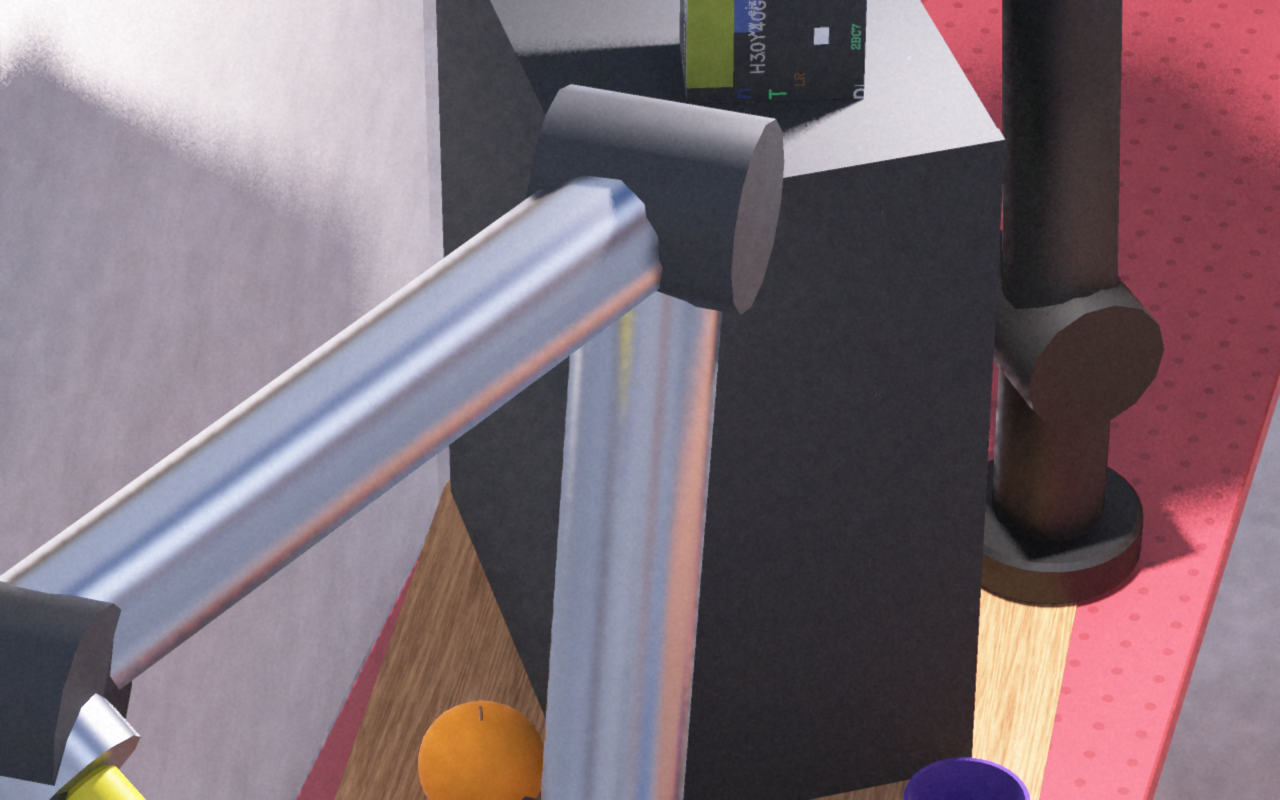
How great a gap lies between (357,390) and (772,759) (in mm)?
643

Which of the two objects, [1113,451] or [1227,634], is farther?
[1227,634]

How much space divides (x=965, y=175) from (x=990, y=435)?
584mm

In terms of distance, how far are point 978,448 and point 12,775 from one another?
0.794 meters

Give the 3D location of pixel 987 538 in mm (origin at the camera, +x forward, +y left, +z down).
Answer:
(3397, -229, 91)

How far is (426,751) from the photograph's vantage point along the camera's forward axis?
10.508 ft

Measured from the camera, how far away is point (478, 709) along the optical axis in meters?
3.208

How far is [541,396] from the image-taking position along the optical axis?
3.144 m

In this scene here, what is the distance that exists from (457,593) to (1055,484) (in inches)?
15.76

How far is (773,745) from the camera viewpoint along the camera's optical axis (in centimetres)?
321.2

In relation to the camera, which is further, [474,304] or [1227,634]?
[1227,634]

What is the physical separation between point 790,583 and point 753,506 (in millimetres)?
71

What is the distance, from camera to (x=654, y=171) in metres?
2.767

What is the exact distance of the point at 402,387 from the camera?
8.770ft

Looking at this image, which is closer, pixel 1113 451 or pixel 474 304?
pixel 474 304

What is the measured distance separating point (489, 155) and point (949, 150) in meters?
0.338

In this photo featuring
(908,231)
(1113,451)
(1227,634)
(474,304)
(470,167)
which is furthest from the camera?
(1227,634)

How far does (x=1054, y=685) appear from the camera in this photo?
10.942 feet

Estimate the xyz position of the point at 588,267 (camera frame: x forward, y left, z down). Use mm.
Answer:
(2743, 27, -70)

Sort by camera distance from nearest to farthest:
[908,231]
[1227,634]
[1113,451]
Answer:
1. [908,231]
2. [1113,451]
3. [1227,634]

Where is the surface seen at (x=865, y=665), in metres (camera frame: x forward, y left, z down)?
(3.193, -0.140, 0.164)

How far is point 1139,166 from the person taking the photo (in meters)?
3.789

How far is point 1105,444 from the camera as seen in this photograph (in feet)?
11.056
